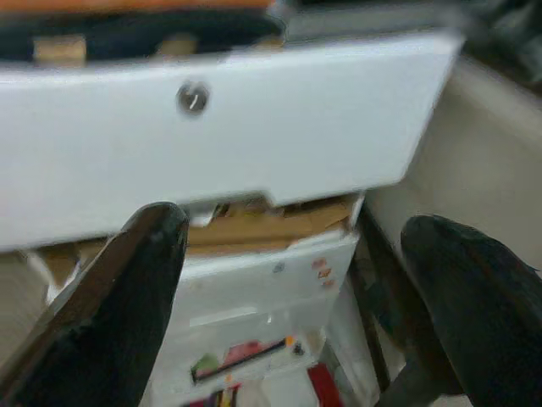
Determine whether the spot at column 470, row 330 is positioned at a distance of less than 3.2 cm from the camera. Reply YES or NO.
NO

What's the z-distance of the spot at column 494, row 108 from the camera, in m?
0.266 m

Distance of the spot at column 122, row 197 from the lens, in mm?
291 mm

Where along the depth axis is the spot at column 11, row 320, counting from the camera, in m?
0.354 m

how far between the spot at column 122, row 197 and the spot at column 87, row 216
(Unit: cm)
3.6 cm

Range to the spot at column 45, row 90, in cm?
21.7 cm

